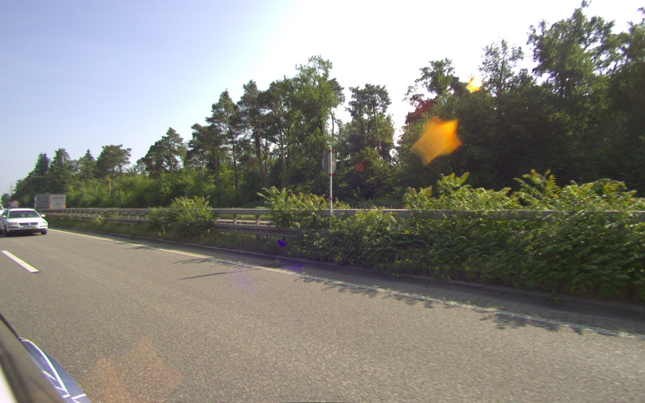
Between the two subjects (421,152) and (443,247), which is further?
(421,152)

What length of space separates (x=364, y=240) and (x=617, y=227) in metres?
4.20

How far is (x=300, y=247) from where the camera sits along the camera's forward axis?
885 centimetres

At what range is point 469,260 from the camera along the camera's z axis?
623 centimetres

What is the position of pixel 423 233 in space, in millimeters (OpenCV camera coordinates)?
(2256, 688, 7139)

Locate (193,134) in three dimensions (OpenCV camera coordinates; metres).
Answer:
(-24.04, -12.43, 64.85)

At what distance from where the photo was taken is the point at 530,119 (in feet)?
105

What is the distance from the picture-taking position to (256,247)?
9.75 metres

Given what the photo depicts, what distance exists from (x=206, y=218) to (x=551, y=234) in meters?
10.8

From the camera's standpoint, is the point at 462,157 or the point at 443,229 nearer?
the point at 443,229

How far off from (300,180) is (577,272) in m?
40.5

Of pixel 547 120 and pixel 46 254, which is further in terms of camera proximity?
pixel 547 120

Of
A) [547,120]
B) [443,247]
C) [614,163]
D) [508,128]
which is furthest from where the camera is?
[508,128]

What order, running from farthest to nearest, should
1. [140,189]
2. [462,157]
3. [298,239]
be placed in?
[140,189] → [462,157] → [298,239]

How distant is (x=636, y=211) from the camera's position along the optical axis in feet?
16.0

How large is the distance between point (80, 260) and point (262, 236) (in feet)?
17.0

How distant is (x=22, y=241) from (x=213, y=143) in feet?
139

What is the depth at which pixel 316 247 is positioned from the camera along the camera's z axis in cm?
839

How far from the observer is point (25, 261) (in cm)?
947

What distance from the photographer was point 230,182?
67665 millimetres

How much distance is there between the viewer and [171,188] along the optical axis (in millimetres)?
74748

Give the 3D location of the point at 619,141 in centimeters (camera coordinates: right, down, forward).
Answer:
(2472, -468, 2739)

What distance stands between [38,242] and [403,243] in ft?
54.3
